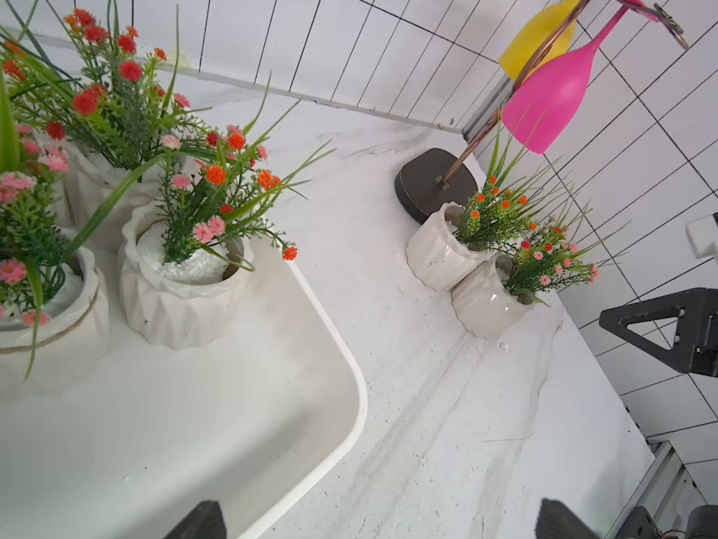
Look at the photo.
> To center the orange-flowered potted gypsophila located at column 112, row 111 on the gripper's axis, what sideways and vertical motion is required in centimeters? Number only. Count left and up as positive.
[15.0, 9.0]
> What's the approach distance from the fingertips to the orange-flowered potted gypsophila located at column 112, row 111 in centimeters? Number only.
17.3
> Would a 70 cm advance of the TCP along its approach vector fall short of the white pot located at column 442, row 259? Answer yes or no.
no
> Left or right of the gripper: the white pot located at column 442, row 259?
right
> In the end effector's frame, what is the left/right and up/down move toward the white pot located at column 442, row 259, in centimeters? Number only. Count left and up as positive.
[-9.1, -6.8]
